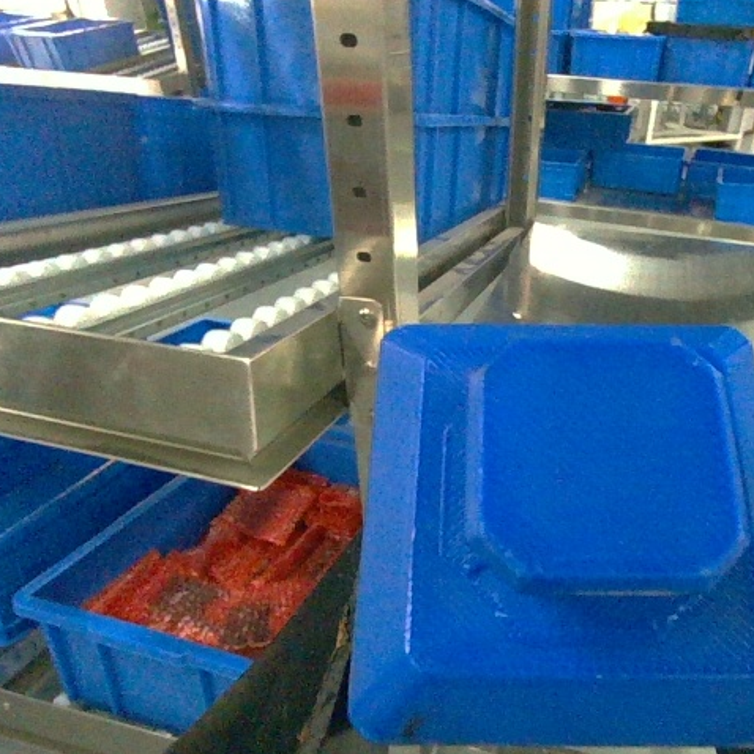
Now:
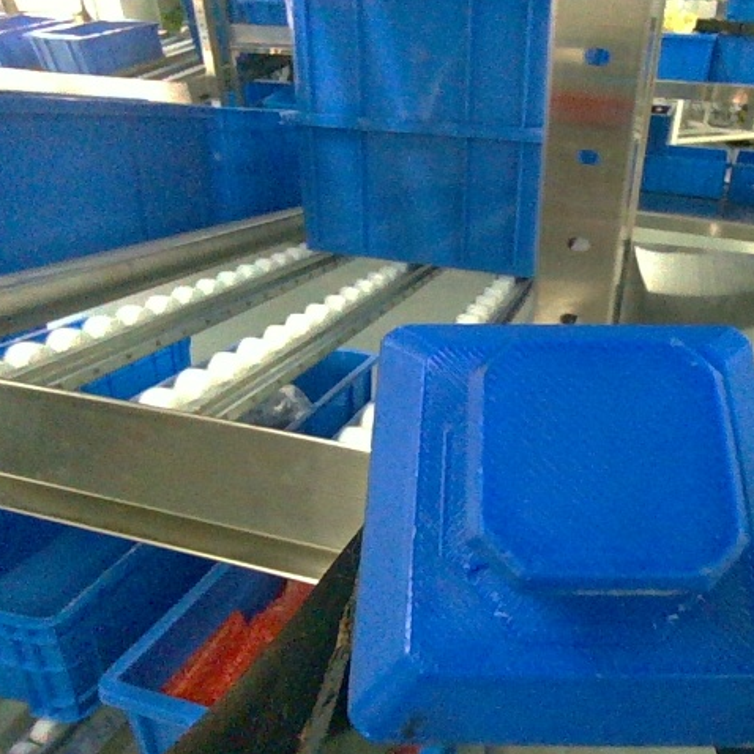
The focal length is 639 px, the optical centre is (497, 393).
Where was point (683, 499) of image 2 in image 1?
on the gripper
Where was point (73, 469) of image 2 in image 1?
out of view
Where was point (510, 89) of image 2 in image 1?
hidden
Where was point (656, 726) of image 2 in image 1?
on the gripper
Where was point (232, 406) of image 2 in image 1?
[105, 335]
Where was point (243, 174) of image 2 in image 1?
[169, 156]
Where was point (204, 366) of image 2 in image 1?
[84, 304]
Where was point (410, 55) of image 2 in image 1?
[302, 49]
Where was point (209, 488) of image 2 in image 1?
[65, 389]
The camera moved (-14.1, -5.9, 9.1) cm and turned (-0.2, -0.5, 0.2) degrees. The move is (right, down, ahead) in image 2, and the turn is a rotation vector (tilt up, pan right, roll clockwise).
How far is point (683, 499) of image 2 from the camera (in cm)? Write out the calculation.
In image 1: it moves with the camera, so can't triangulate
Depth ≈ 6.1 cm
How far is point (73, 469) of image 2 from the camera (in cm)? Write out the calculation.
In image 1: out of view, so can't triangulate
Depth ≈ 39.6 cm
